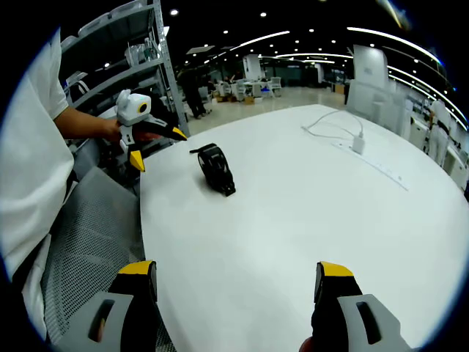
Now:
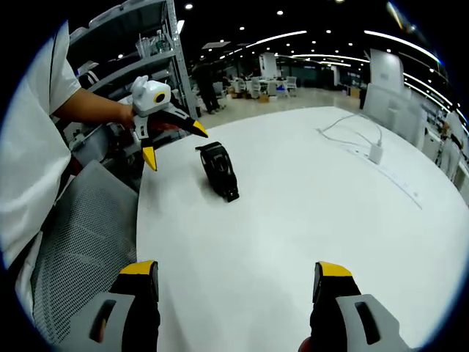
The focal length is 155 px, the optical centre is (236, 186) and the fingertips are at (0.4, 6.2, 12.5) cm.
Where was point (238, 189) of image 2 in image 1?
[234, 184]
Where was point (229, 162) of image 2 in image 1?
[225, 160]
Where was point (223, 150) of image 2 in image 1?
[219, 150]
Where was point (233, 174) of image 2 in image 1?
[229, 171]
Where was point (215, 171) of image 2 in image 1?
[213, 169]
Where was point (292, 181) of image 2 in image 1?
[282, 175]
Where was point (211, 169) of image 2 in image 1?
[209, 168]
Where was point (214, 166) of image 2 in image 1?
[212, 164]
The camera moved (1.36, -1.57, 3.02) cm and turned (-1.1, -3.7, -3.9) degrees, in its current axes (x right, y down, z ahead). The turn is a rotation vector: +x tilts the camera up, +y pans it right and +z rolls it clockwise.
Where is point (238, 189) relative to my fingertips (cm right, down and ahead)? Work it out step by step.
In image 1: (234, 184)
Lens distortion: small
Without the rotation = (234, 184) rotated by (1.1, 3.7, 3.9) degrees = (244, 181)
Shift in y = 181 − 189 = -8 px, too small to triangulate
Estimated depth ≈ 28.0 cm
Right of the camera ≈ 0.2 cm
Down from the camera ≈ 0.6 cm
Offset = (right, down, depth) − fingertips = (0.2, 0.6, 28.0) − (0.4, 6.2, 12.5) = (-0.2, -5.6, 15.5) cm
Is that point where the fingertips would close? no
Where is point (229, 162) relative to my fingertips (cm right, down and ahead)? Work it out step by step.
In image 1: (225, 160)
Lens distortion: small
Without the rotation = (225, 160) rotated by (1.1, 3.7, 3.9) degrees = (237, 157)
Shift in x = 237 − 229 = 8 px, too small to triangulate
Estimated depth ≈ 28.2 cm
Right of the camera = (x − centre x) × depth / focal length = (229 − 236) × 28.2 / 155 = -1.3 cm
Down from the camera = (y − centre y) × depth / focal length = (162 − 186) × 28.2 / 155 = -4.4 cm
Offset = (right, down, depth) − fingertips = (-1.3, -4.4, 28.2) − (0.4, 6.2, 12.5) = (-1.7, -10.6, 15.7) cm
Is that point where the fingertips would close? no
